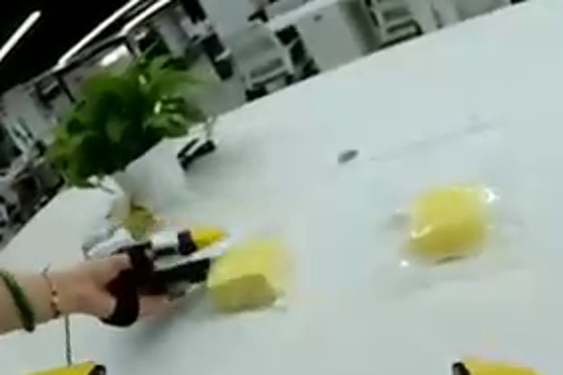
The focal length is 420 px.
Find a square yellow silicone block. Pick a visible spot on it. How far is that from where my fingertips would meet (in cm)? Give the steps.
Where the fingertips would meet: pixel (312, 356), depth: about 12.8 cm
Square yellow silicone block: pixel (248, 276), depth: about 46.0 cm
Forward = object depth - fingertip depth = 46.0 - 12.8 = 33.2 cm
Right of the fingertips: about -4.3 cm
Down from the fingertips: about 4.7 cm
Total distance = sqrt(forward^2 + right^2 + down^2) = sqrt(33.2^2 + (-4.3)^2 + 4.7^2) = 33.8 cm
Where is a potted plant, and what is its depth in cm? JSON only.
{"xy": [138, 106], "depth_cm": 83.1}
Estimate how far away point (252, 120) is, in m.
1.159
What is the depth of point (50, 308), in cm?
40.8
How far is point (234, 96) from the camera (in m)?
4.722
